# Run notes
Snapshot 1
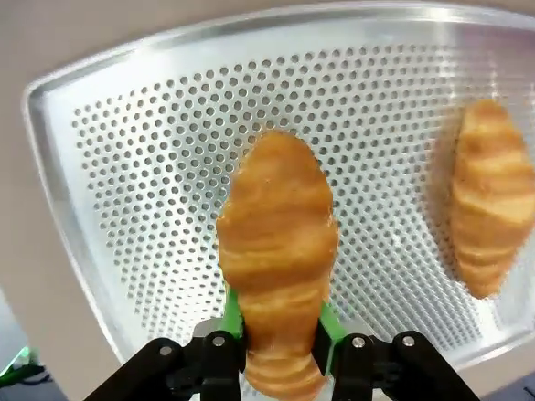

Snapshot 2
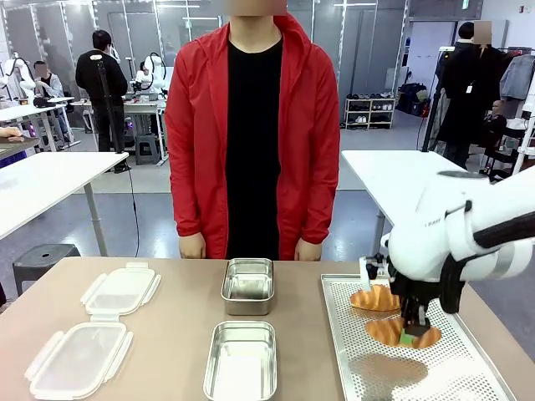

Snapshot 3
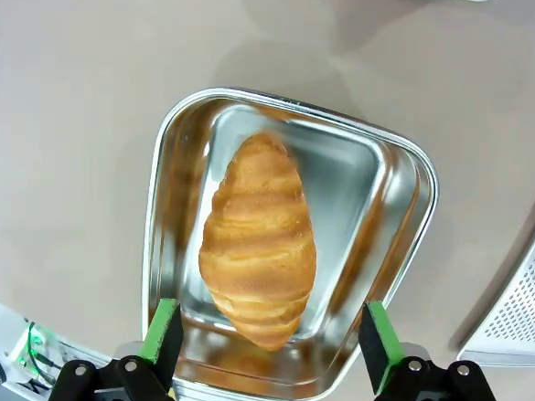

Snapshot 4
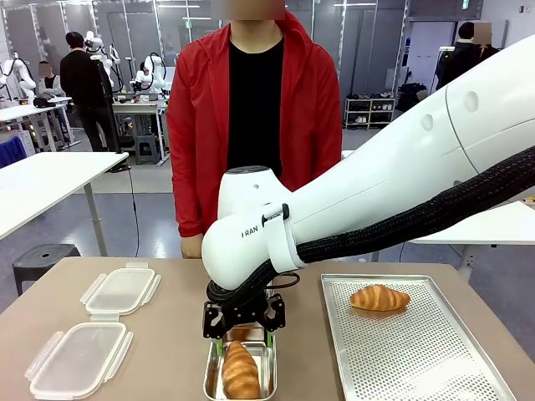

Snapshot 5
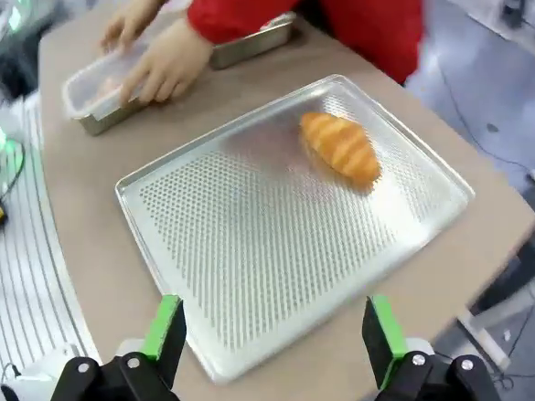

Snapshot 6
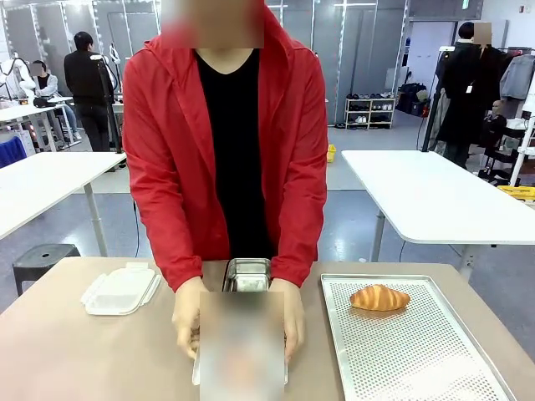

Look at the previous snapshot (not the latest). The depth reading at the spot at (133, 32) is 514 millimetres.
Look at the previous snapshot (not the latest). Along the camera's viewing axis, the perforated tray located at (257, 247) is 389 millimetres out.
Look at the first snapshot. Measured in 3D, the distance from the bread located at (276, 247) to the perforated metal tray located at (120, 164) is 130 millimetres.
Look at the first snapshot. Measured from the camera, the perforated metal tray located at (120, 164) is 193 millimetres away.
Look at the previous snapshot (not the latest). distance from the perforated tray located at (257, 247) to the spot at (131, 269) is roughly 161 millimetres
